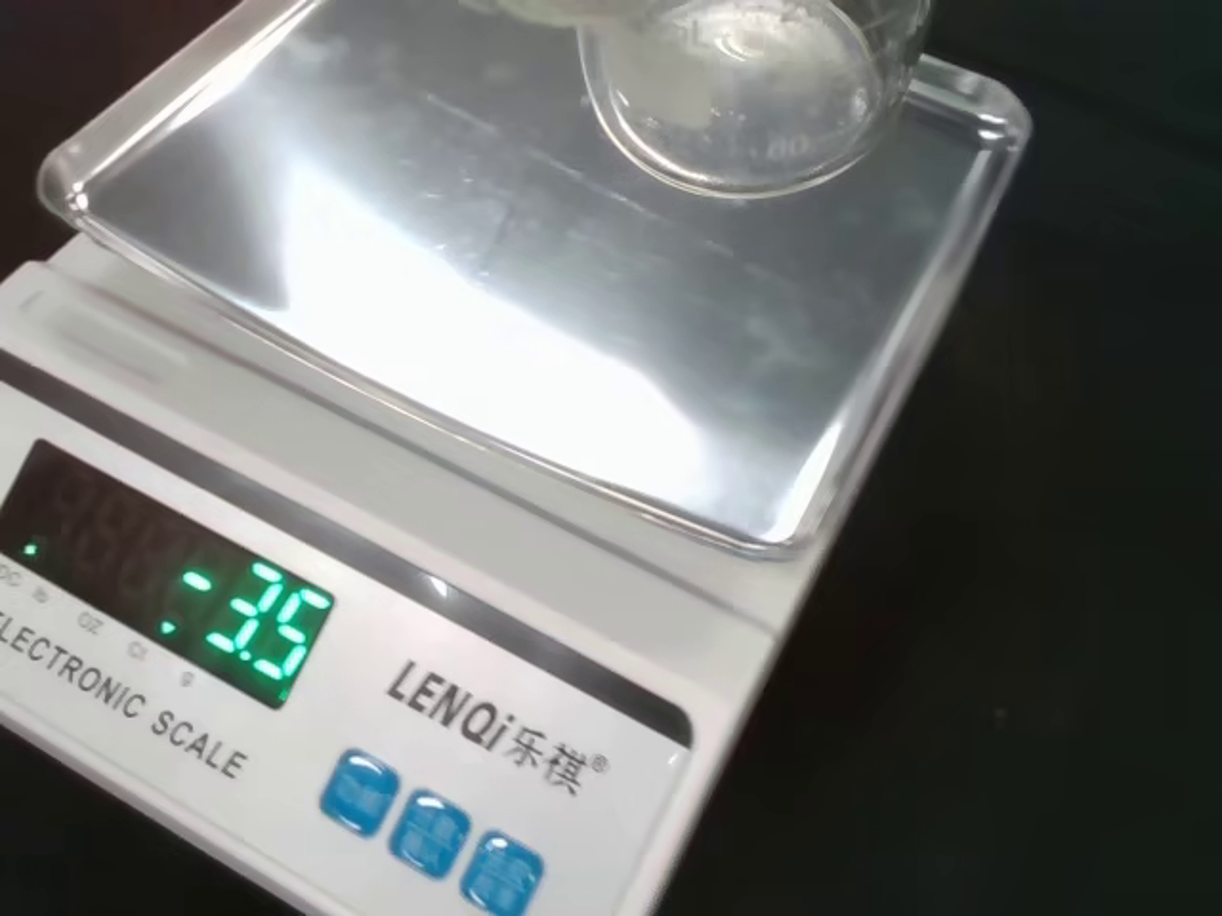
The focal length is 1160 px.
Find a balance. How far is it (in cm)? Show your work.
Pixel: (440, 443)
Edges: (198, 843), (579, 70)
Size in pixels = √((579 − 198)² + (843 − 70)²) = 862 px
Real size ≈ 19.9 cm
Depth = focal length × real size / size in pixels = 1160 × 19.9 / 862 = 26.8 cm
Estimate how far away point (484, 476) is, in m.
0.245
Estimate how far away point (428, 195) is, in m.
0.268
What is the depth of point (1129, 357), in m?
0.349
